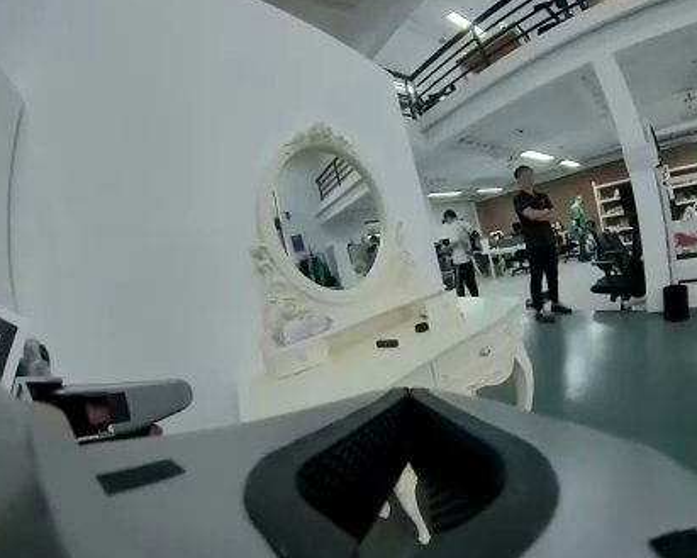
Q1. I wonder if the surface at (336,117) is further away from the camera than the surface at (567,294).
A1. No

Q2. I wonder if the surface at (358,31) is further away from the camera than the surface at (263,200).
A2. Yes

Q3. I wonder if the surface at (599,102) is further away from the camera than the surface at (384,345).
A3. Yes

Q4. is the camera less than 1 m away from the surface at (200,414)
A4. Yes

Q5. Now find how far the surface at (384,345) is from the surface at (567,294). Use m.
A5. 3.167 m

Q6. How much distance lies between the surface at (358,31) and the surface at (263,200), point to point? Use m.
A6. 4.498 m

